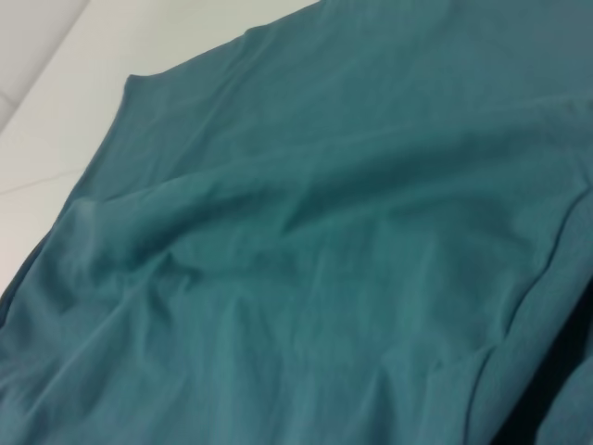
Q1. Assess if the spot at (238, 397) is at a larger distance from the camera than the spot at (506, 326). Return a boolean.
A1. True

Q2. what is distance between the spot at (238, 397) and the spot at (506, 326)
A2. Around 14.0 cm.

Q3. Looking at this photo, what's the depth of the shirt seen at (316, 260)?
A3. Around 32.7 cm.

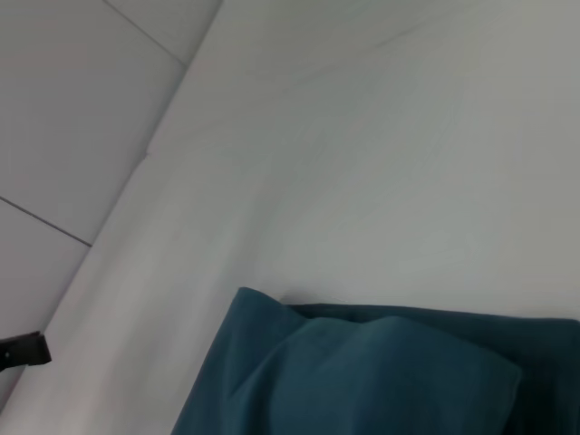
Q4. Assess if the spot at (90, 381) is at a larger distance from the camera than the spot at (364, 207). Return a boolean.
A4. True

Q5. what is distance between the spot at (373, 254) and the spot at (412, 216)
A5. Around 3.7 cm.

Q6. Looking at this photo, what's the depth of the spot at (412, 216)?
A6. Around 36.5 cm.

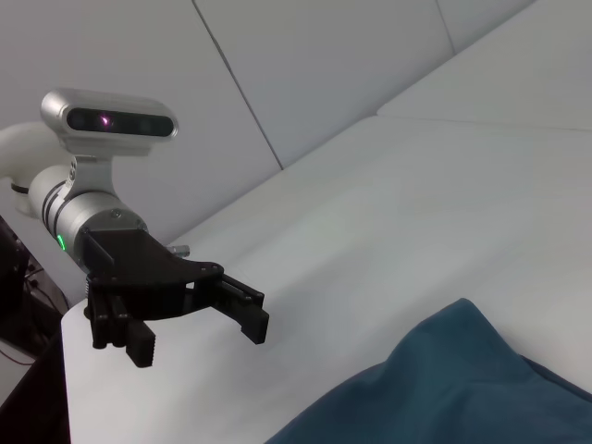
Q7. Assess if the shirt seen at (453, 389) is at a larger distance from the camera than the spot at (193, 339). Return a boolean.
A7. False

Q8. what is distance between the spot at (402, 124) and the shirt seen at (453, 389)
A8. Around 60.7 cm.

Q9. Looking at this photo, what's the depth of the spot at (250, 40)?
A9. Around 87.7 cm.

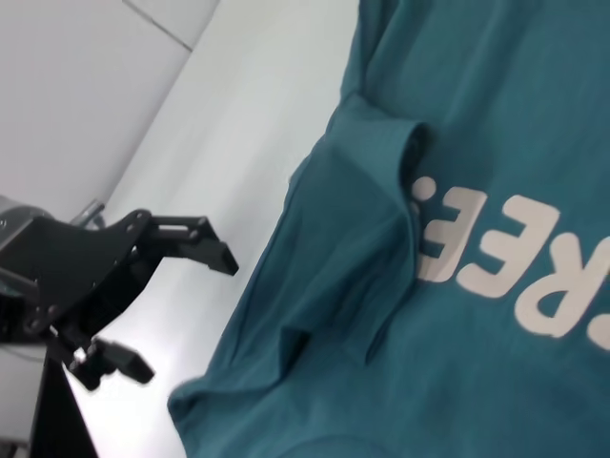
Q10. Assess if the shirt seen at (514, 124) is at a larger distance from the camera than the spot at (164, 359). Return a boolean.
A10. False

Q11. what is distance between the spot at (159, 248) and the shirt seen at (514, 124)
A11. Around 21.6 cm.

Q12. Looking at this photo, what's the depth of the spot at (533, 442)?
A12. Around 23.0 cm.

